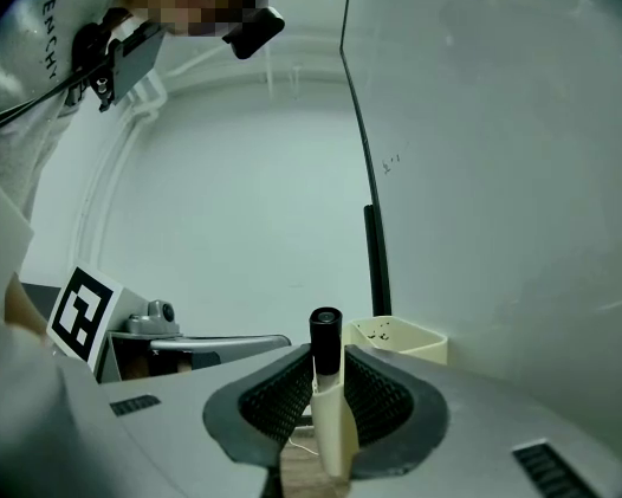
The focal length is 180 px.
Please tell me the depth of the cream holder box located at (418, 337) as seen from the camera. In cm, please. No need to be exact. roughly 14 centimeters
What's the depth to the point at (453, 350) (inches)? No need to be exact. roughly 4 inches
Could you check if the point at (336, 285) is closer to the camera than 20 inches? no
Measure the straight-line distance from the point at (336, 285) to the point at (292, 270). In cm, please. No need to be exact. roughly 35 centimeters
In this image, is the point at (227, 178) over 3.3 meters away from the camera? no
